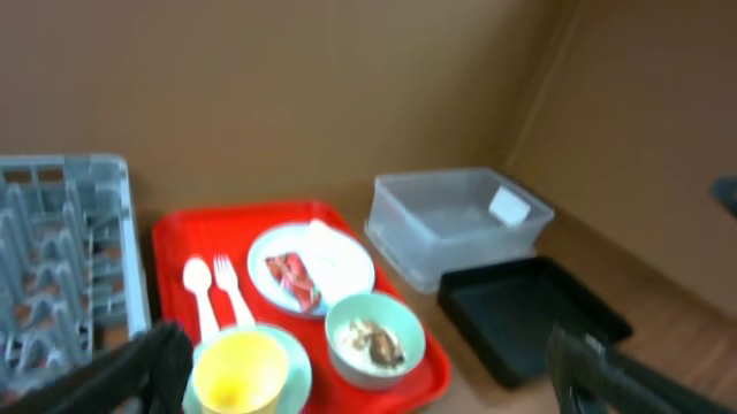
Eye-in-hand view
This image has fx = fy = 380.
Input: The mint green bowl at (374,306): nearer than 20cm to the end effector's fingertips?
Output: Nope.
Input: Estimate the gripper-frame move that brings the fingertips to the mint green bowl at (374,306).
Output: Right by 0.7cm, down by 25.8cm and forward by 31.0cm.
